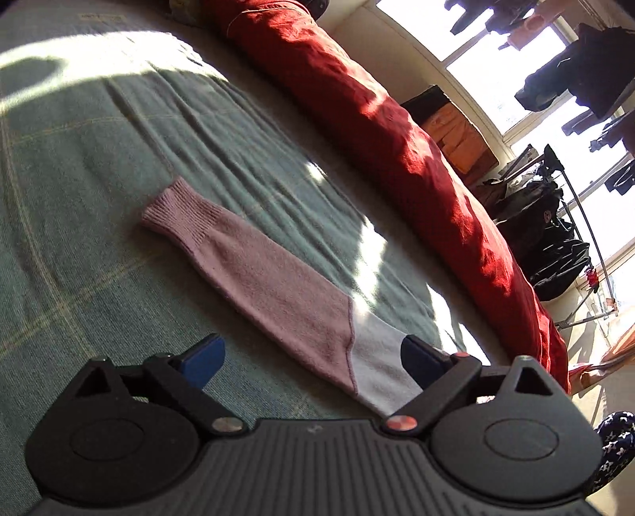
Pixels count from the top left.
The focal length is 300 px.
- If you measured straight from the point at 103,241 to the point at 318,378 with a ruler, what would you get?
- Roughly 19.9 cm.
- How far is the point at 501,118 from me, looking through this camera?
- It's about 180.2 cm away.
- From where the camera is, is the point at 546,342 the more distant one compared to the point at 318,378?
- Yes
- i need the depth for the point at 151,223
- Approximately 19.3 cm.
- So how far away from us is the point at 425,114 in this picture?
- About 147.4 cm from the camera.
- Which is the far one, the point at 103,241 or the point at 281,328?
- The point at 281,328 lies farther out.
